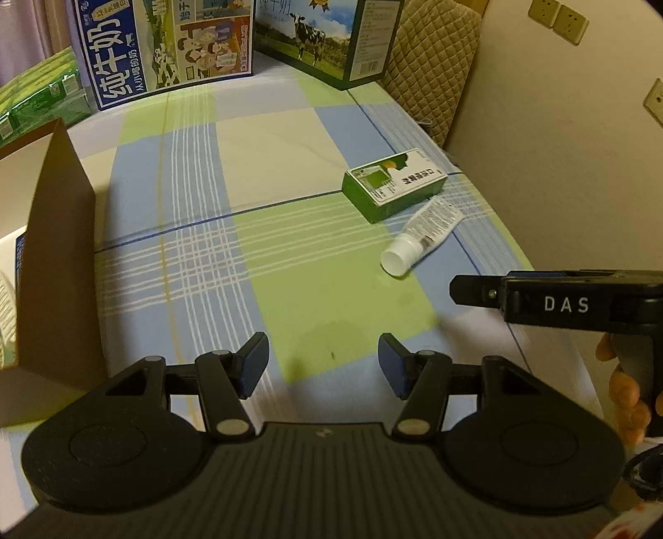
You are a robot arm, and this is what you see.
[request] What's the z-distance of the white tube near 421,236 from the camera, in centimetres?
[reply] The white tube near 421,236 sits about 29.5 cm away.
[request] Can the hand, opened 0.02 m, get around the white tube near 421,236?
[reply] no
